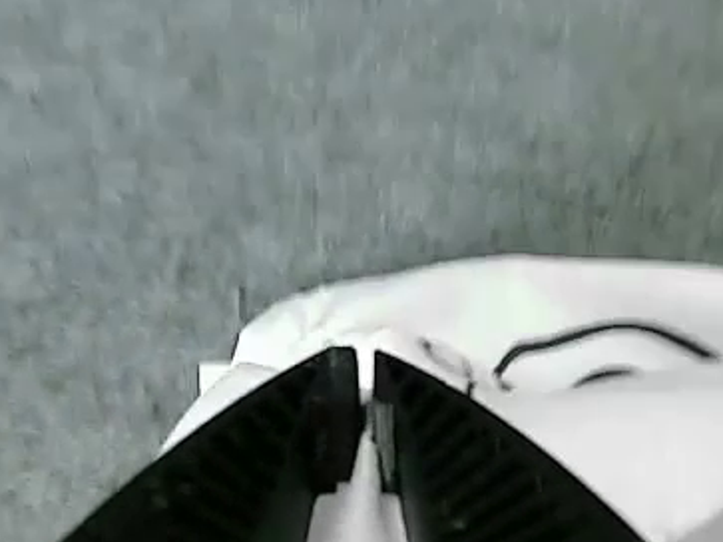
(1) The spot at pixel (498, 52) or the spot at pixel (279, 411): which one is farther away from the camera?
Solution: the spot at pixel (498, 52)
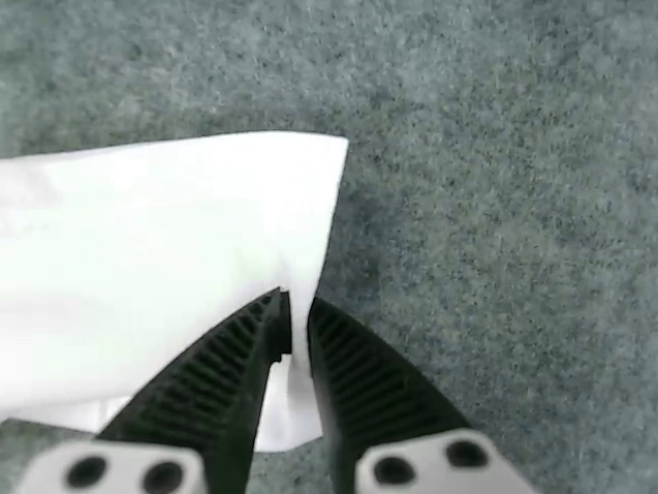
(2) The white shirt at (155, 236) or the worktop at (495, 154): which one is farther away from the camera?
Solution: the worktop
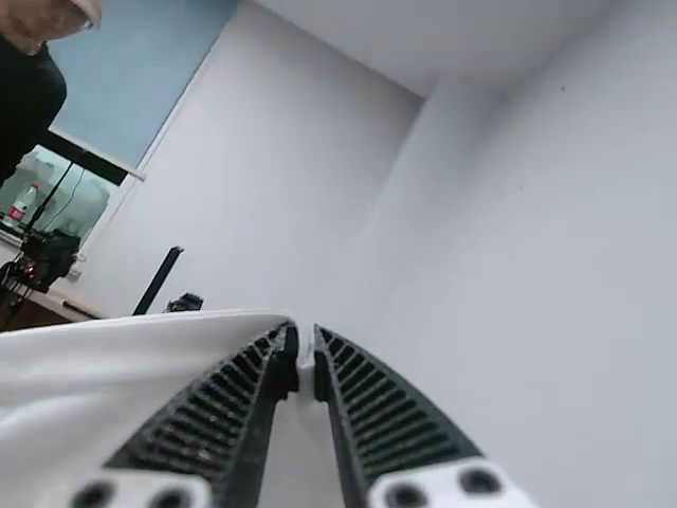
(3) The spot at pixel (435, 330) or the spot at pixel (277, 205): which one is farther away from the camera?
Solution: the spot at pixel (277, 205)
